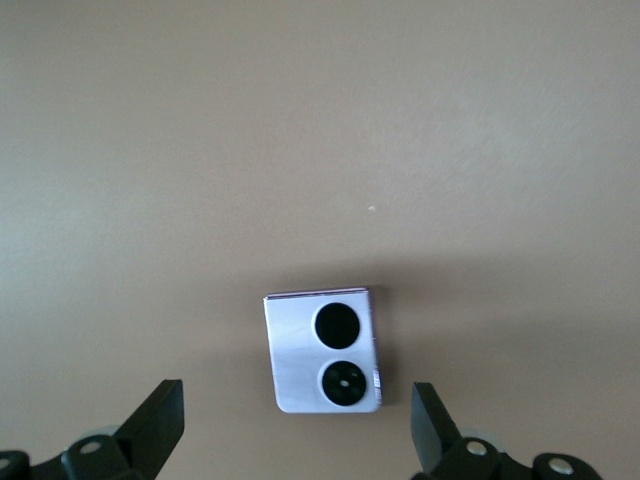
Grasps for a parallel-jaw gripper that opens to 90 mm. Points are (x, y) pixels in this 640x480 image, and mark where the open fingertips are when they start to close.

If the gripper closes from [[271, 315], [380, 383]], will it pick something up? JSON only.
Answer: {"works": false, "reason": "too_narrow"}

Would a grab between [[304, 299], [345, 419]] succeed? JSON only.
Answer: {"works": false, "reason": "finger_hits_object"}

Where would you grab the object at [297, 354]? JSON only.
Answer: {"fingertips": [[265, 350], [389, 345]]}

